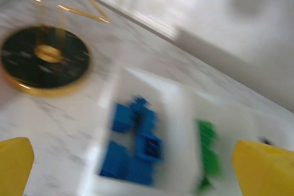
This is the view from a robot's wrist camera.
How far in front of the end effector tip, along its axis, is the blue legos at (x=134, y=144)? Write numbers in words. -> one hundred fifty-five millimetres
